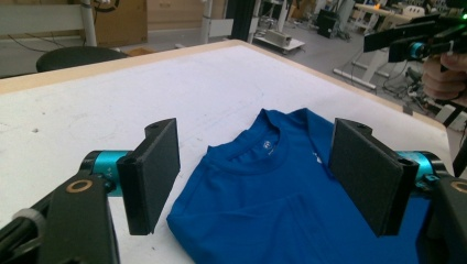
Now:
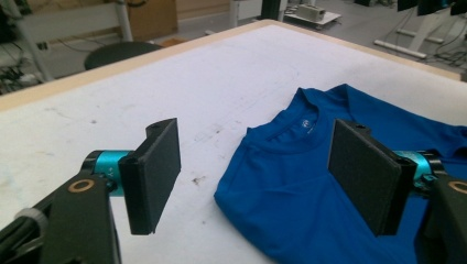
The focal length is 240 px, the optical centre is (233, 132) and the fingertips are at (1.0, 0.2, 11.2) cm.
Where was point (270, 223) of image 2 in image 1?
[224, 249]
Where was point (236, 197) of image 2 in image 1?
[191, 220]
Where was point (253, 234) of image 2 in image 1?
[206, 261]
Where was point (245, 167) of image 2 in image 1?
[203, 187]
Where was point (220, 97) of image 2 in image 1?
[183, 112]
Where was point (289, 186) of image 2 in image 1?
[246, 208]
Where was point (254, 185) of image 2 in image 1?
[211, 207]
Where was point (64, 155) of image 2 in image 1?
out of view
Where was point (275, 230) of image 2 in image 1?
[229, 256]
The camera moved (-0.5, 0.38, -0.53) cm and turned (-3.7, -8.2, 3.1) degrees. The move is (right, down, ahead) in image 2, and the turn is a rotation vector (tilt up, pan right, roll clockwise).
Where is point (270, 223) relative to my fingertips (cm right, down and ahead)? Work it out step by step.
Match in image 1: (224, 249)
Lens distortion: small
Corrected for the turn = (224, 249) rotated by (3.7, 8.2, -3.1) degrees = (264, 230)
Parallax in y = 230 - 223 = 7 px, too small to triangulate
Estimated depth ≈ 19.2 cm
Right of the camera = (x - centre x) × depth / focal length = (270 - 233) × 19.2 / 240 = 3.0 cm
Down from the camera = (y - centre y) × depth / focal length = (223 - 132) × 19.2 / 240 = 7.3 cm
Offset = (right, down, depth) - fingertips = (3.0, 7.3, 19.2) - (1.0, 0.2, 11.2) = (2.0, 7.1, 8.0) cm
Would the fingertips close on that exact spot? no
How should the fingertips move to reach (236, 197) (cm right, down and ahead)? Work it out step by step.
Match in image 1: (191, 220)
Lens distortion: small
Corrected for the turn = (191, 220) rotated by (3.7, 8.2, -3.1) degrees = (230, 203)
Parallax in x = 230 - 236 = -6 px, too small to triangulate
Estimated depth ≈ 20.4 cm
Right of the camera = (x - centre x) × depth / focal length = (236 - 233) × 20.4 / 240 = 0.3 cm
Down from the camera = (y - centre y) × depth / focal length = (197 - 132) × 20.4 / 240 = 5.5 cm
Offset = (right, down, depth) - fingertips = (0.3, 5.5, 20.4) - (1.0, 0.2, 11.2) = (-0.7, 5.3, 9.2) cm
Would the fingertips close on that exact spot? no
